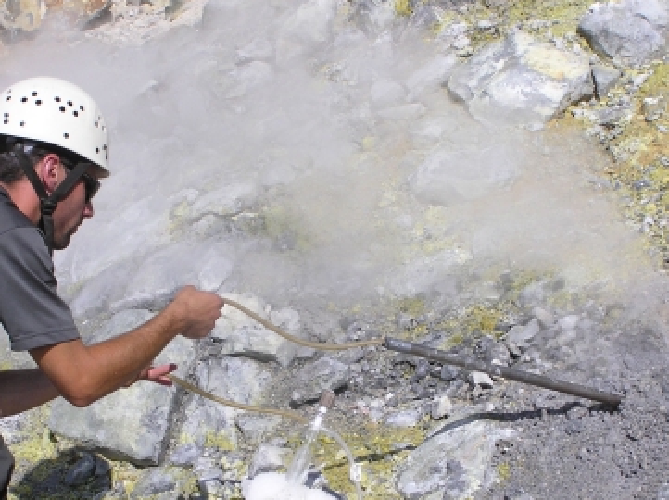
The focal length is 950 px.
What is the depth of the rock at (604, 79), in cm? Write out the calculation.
Endpoints: (598, 63), (598, 98)
Actual span ≈ 17.4 cm
Span in pixels = 98 − 63 = 35 px
Depth = focal length × actual span ÷ span in pixels = 950 × 17.4 ÷ 35 = 472.3 cm
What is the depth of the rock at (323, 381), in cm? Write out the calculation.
Endpoints: (290, 395), (349, 366)
Actual span ≈ 27.6 cm
Span in pixels = √((349 − 290)² + (395 − 366)²) = 66 px
Depth = focal length × actual span ÷ span in pixels = 950 × 27.6 ÷ 66 = 397.3 cm
